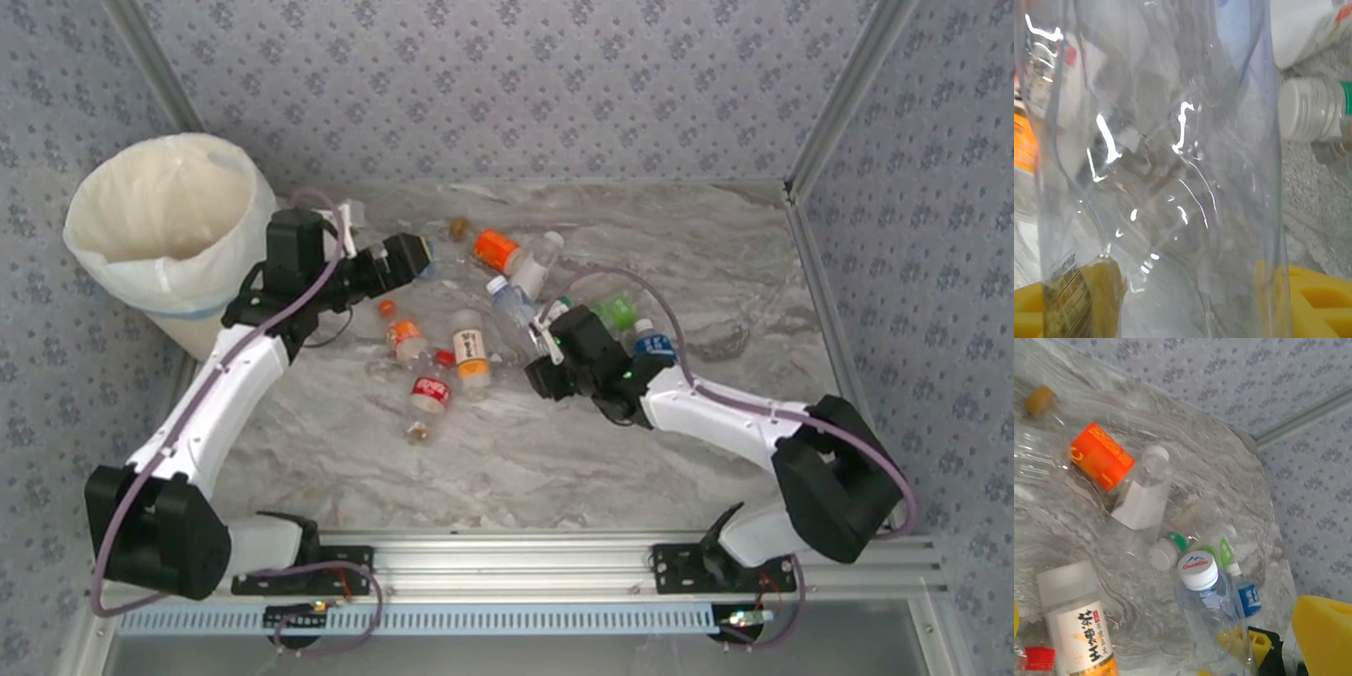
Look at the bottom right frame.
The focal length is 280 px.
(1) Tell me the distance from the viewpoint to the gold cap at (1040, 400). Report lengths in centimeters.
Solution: Looks like 32.9 centimeters.
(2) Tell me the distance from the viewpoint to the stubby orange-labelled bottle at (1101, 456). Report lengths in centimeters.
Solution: Looks like 34.6 centimeters.
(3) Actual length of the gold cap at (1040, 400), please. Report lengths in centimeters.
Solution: around 4.2 centimeters
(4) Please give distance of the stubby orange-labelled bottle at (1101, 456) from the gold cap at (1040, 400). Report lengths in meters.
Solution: That's roughly 0.098 meters.
